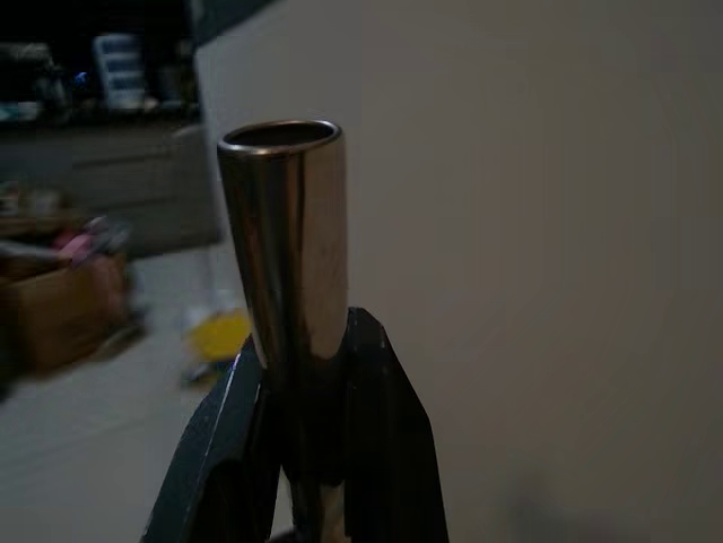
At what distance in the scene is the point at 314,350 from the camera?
0.230ft

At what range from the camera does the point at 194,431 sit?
0.070 meters

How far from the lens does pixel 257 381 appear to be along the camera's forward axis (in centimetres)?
7.6

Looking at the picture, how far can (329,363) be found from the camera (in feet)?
0.239

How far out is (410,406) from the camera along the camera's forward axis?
0.072m

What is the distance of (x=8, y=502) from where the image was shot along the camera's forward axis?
0.923 meters

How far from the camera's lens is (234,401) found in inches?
2.85
